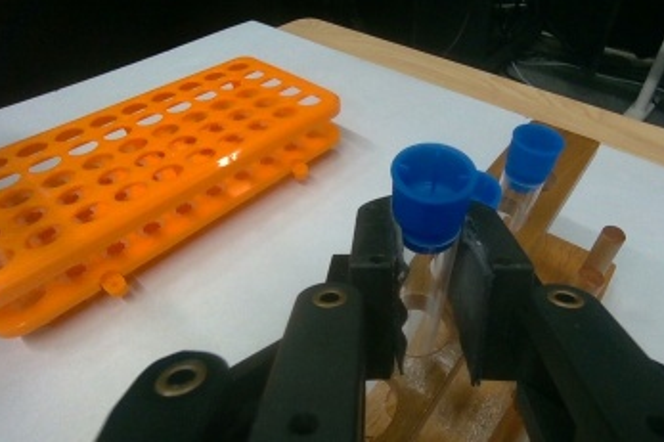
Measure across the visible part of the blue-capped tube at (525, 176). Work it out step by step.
Real size ~ 1.3 cm
Edges: (506, 167), (541, 185)
Size in the image = sqrt((541 - 506)**2 + (185 - 167)**2) = 39 px
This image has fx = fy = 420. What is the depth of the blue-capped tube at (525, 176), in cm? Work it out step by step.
Depth = focal length * real size / size in the image = 420 * 1.3 / 39 = 14.0 cm
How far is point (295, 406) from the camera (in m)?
0.048
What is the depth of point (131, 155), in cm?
25.7
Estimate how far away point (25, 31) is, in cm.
84.0
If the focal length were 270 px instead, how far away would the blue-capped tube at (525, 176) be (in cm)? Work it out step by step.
Depth = focal length * real size / size in the image = 270 * 1.3 / 39 = 9.0 cm
